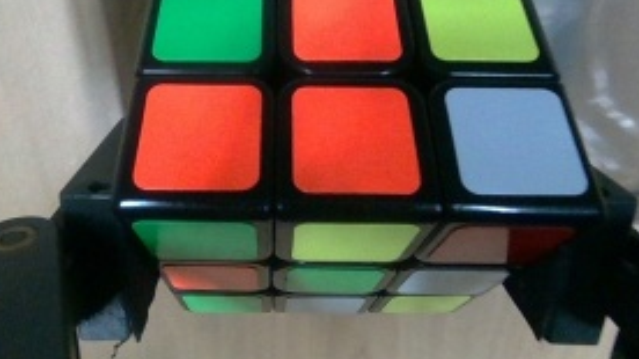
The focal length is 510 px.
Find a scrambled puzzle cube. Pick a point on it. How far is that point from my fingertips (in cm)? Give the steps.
Where the fingertips would meet: at (309, 147), depth ≈ 11.2 cm
Scrambled puzzle cube: at (353, 59), depth ≈ 7.2 cm
Forward = object depth - fingertip depth = 7.2 - 11.2 = -4.0 cm
Right of the fingertips ≈ 0.3 cm
Down from the fingertips ≈ -1.5 cm
Distance = sqrt(forward^2 + right^2 + down^2) = sqrt((-4.0)^2 + 0.3^2 + (-1.5)^2) = 4.3 cm
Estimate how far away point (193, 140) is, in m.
0.066
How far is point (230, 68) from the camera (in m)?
0.071
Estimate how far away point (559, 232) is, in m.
0.065
